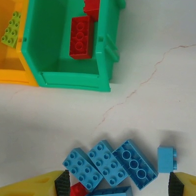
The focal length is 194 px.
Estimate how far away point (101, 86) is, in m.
0.27
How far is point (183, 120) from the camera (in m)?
0.27
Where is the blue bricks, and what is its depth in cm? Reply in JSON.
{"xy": [118, 165], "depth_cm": 27.3}
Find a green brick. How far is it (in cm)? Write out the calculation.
Pixel: (12, 29)
Edge pixels: (8, 46), (13, 12)
Size in pixels = sqrt((13 - 8)^2 + (46 - 12)^2) = 34 px
Physical size ≈ 6.3 cm
Depth = focal length * physical size / size in pixels = 194 * 6.3 / 34 = 35.9 cm
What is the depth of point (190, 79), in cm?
27.4
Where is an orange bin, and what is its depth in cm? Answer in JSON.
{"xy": [5, 74], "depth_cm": 31.8}
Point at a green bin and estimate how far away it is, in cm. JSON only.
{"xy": [74, 82], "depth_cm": 28.5}
